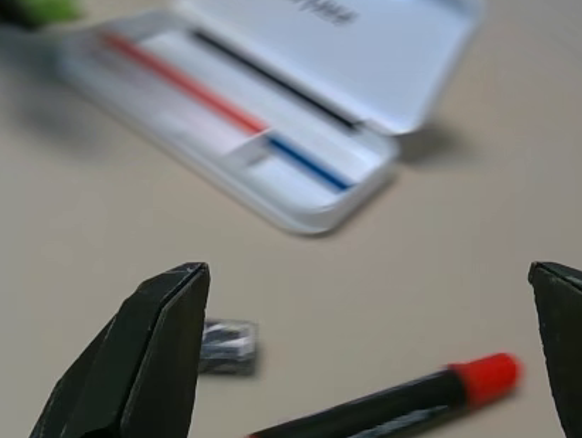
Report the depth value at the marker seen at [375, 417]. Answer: 0.187m
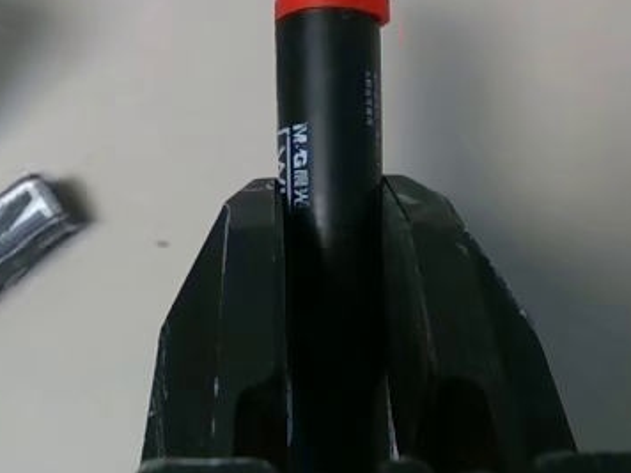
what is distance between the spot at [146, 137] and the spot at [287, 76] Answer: 0.078m
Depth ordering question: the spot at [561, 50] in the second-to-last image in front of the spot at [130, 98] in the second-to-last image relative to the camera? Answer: no
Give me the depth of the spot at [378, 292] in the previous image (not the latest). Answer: 0.253m
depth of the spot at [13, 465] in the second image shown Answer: 0.169m
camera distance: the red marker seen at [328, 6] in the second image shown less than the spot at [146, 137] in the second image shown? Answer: yes
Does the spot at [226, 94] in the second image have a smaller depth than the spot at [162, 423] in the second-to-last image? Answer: no
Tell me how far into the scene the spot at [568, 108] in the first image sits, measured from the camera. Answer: 0.430m
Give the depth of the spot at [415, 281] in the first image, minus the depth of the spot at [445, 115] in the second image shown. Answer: 0.087m
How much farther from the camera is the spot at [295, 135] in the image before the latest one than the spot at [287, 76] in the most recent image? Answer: 0.206m
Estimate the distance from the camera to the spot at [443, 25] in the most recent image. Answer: 0.181m
